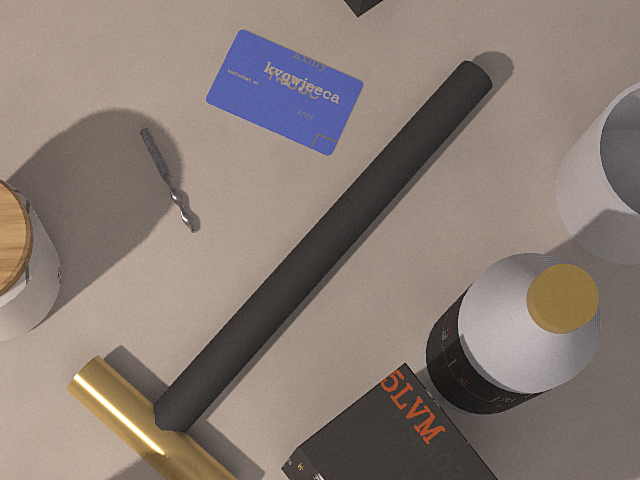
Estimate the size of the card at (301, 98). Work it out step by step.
Real span ≈ 8.5 cm
Edge pixels: (222, 64), (347, 119)
Span in the image = √((347 - 222)² + (119 - 64)²) = 137 px
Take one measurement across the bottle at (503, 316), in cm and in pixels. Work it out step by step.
Real span ≈ 6.6 cm
Edge pixels: (482, 274), (541, 393)
Span in the image = √((541 - 482)² + (393 - 274)²) = 133 px
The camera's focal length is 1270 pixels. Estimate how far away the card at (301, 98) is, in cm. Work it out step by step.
Depth = focal length × real span / span in the image = 1270 × 8.5 / 137 = 78.8 cm
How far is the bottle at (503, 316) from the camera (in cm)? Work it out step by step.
Depth = focal length × real span / span in the image = 1270 × 6.6 / 133 = 63.0 cm
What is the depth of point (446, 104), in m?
0.774
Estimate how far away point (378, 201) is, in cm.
75.9
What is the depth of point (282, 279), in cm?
74.1
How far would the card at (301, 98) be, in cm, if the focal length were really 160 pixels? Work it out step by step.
Depth = focal length × real span / span in the image = 160 × 8.5 / 137 = 9.9 cm
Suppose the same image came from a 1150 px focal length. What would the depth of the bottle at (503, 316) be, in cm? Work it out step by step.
Depth = focal length × real span / span in the image = 1150 × 6.6 / 133 = 57.1 cm
